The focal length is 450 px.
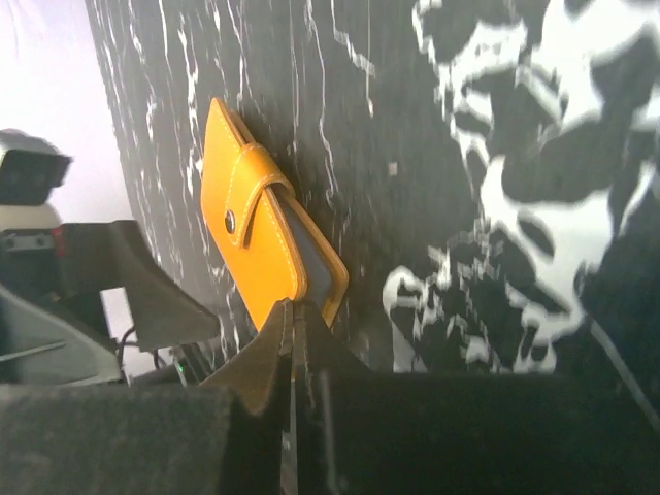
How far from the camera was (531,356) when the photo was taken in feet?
0.320

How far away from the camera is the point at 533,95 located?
8.3 cm

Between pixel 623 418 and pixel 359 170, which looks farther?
pixel 359 170

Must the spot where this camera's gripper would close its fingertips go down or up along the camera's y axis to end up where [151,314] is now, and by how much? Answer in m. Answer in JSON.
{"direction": "down", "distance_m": 0.027}

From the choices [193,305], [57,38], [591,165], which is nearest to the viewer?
[591,165]

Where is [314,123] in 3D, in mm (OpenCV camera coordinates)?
(-6, -41, 148)

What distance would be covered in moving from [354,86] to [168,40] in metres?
0.189

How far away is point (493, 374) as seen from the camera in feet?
0.115

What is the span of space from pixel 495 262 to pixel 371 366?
0.071 metres

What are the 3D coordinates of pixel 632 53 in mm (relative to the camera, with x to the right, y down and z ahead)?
(45, -29, 69)

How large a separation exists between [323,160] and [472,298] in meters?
0.068

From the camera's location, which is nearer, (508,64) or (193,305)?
(508,64)

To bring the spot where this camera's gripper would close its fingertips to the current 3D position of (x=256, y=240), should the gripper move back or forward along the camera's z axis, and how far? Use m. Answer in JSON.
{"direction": "forward", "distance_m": 0.023}

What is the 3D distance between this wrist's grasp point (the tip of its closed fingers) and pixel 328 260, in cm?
2.0

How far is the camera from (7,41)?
53.0cm

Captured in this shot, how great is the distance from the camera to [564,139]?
0.080 m

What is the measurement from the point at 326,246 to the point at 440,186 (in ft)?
0.191

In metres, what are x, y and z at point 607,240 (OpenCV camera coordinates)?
(0.047, -0.001, 0.078)

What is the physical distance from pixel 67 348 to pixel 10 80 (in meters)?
0.502

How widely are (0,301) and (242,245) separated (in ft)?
0.488

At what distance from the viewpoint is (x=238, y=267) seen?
7.74 inches

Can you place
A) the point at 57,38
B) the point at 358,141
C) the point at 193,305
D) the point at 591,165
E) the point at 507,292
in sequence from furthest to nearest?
the point at 57,38 → the point at 193,305 → the point at 358,141 → the point at 507,292 → the point at 591,165

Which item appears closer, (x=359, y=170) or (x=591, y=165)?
(x=591, y=165)

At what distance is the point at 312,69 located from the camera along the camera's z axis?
0.461 ft

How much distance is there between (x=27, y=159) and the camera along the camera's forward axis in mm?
269

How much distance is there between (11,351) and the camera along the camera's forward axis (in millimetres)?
227

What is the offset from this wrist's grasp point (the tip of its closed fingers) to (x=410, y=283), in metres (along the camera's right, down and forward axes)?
(0.034, -0.011, -0.023)
